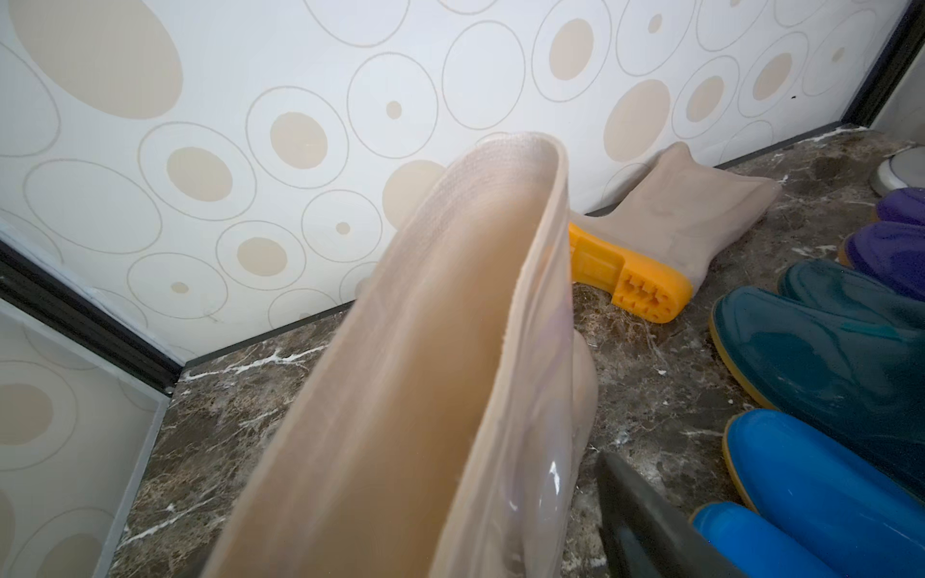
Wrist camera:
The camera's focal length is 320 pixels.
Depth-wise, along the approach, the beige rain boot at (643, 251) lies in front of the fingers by 26.9 cm.
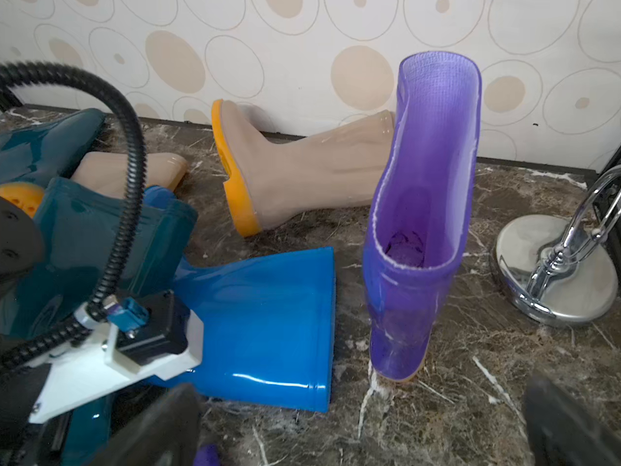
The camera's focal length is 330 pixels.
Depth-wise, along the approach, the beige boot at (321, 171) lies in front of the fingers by 38.6 cm.
